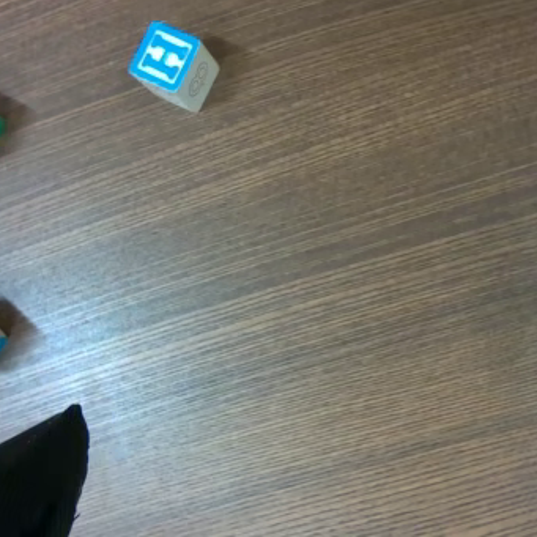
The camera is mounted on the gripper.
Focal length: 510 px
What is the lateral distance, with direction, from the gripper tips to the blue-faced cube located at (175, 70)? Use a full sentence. Seen from the wrist camera, the blue-faced cube located at (175, 70) is offset from the fingertips by 8.2 centimeters to the left.
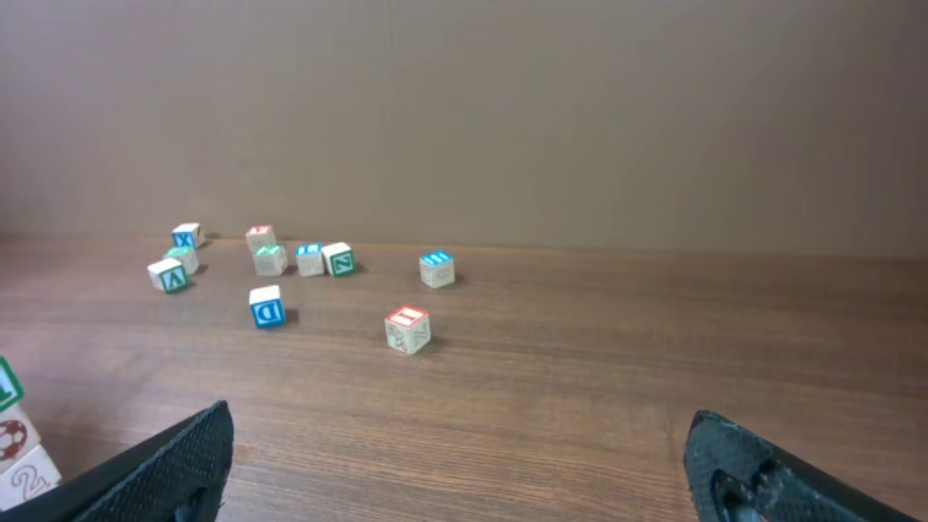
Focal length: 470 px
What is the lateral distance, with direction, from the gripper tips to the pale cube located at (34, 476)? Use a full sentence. Seen from the wrist camera, the pale cube located at (34, 476) is offset from the fingertips by 24.6 centimeters to the left.
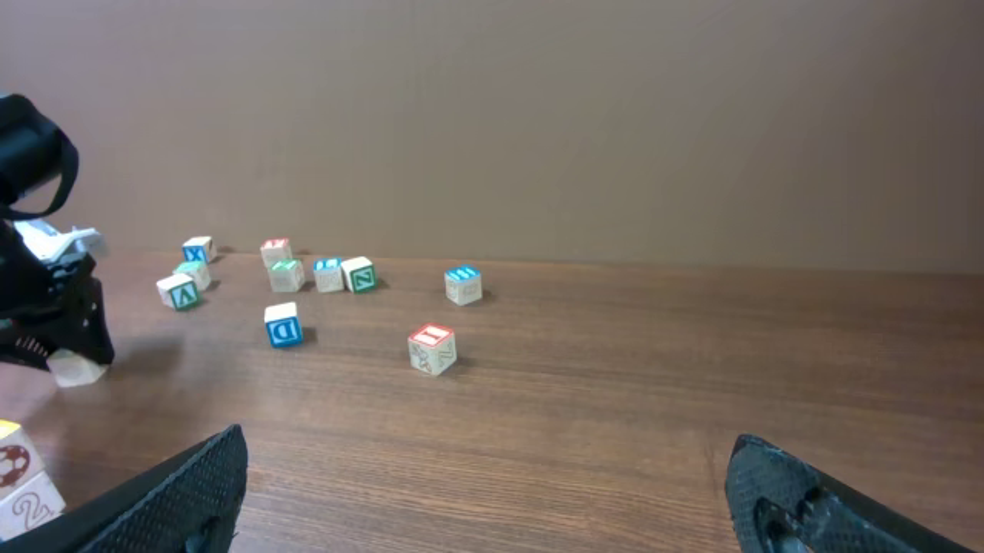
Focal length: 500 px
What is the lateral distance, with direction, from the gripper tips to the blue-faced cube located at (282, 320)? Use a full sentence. Seen from the wrist camera, the blue-faced cube located at (282, 320) is offset from the fingertips by 20.0 centimeters to the left.
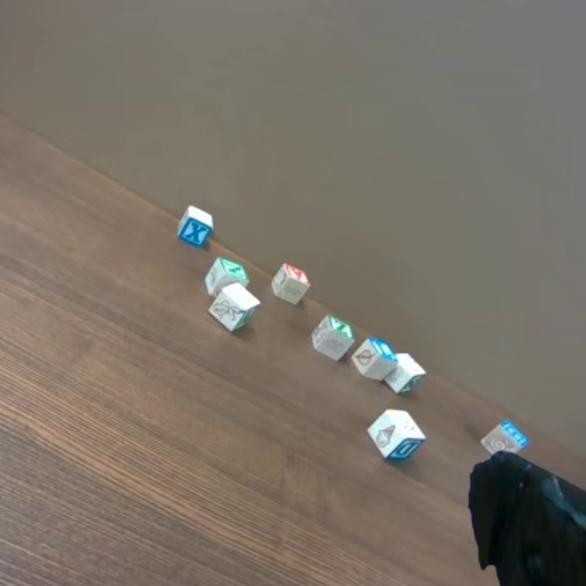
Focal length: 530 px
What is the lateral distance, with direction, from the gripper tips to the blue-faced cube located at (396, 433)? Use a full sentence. Seen from the wrist camera, the blue-faced cube located at (396, 433) is offset from the fingertips by 14.1 centimeters to the right.
